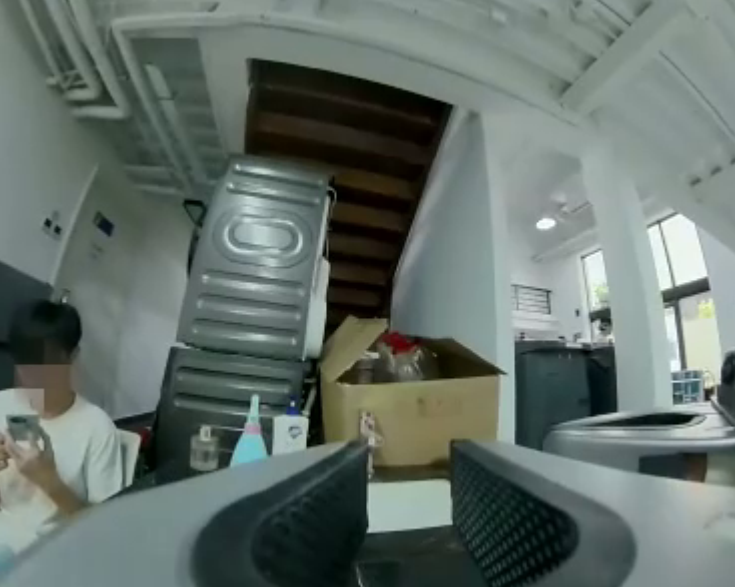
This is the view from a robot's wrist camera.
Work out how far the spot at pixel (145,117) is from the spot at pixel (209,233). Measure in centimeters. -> 154.1 centimeters
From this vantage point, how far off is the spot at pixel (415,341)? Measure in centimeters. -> 117.0 centimeters
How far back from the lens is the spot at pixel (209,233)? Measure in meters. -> 1.116 meters
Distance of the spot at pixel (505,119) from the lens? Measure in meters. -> 1.576 meters
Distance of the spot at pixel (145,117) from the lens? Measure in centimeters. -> 175.2 centimeters
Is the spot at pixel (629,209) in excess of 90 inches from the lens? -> no
